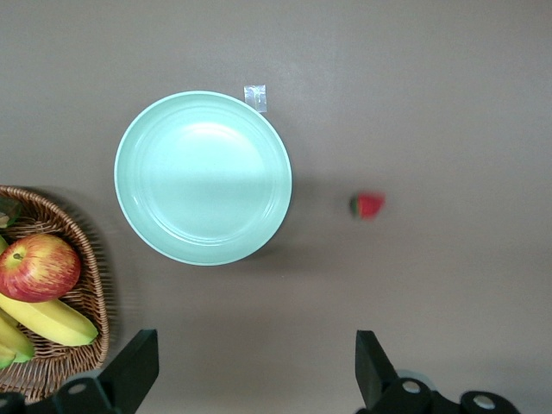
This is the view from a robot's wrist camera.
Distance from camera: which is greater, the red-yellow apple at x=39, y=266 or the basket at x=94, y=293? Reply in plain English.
Given the red-yellow apple at x=39, y=266 and the basket at x=94, y=293, the farther one from the lens is the basket.
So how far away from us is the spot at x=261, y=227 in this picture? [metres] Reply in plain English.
The z-distance from the camera to the spot at x=261, y=227 is 0.399 metres.
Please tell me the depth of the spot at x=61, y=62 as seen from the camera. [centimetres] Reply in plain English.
The depth of the spot at x=61, y=62 is 36.6 centimetres.
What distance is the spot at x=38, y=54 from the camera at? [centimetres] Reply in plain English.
The spot at x=38, y=54 appears at a camera distance of 36.4 centimetres.
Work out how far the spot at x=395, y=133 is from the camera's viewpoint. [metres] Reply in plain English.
From the lens, the spot at x=395, y=133 is about 0.390 metres away.
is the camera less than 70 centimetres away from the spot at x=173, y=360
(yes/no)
yes
